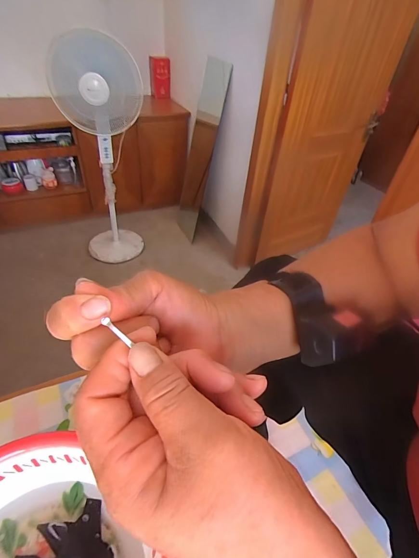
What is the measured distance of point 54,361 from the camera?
1.672m

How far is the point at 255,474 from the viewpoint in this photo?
112 mm

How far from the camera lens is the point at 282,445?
661mm

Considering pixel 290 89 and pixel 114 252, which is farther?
pixel 114 252

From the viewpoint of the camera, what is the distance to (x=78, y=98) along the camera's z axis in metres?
1.343

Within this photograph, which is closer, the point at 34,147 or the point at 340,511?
the point at 340,511

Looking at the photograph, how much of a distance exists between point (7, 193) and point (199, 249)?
1317 millimetres

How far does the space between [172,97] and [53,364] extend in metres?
2.102

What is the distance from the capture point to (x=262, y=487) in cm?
11.1

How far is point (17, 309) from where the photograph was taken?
1715 millimetres

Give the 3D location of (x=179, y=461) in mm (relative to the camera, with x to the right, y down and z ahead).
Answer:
(-11, 69, 114)

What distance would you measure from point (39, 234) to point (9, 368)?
1.112 m

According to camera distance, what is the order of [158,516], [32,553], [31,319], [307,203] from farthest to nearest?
[307,203]
[31,319]
[32,553]
[158,516]

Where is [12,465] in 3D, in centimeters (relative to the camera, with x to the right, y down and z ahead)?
(-32.3, 30.7, 49.7)

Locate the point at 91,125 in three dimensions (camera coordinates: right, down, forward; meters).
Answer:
(-0.580, -0.755, 1.485)

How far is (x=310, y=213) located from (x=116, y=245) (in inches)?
55.84

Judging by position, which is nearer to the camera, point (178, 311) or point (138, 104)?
point (178, 311)

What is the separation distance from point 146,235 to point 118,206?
0.508m

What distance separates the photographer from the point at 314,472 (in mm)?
622

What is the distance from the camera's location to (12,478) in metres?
0.501

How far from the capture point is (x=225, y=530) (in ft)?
0.345

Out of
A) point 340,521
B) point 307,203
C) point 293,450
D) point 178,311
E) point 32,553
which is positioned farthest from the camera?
point 307,203

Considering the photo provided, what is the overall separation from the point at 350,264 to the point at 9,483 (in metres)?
0.620
